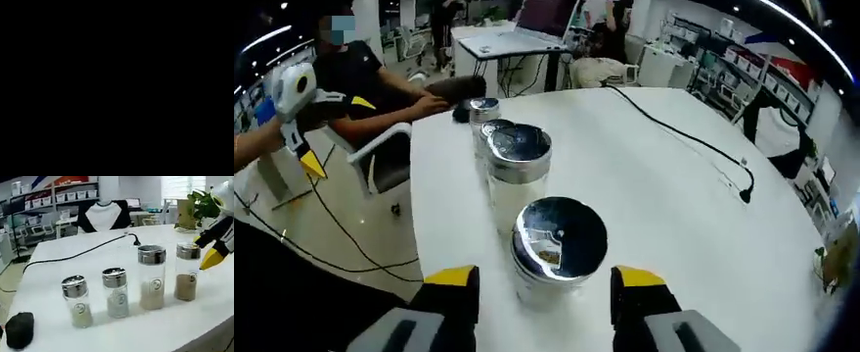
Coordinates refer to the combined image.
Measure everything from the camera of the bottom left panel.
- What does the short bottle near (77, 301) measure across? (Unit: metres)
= 0.038
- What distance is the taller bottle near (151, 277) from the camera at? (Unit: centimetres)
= 31.3
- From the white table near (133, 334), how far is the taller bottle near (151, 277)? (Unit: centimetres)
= 11.1
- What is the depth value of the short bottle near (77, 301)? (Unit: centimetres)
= 27.5
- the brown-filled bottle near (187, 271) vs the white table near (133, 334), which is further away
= brown-filled bottle
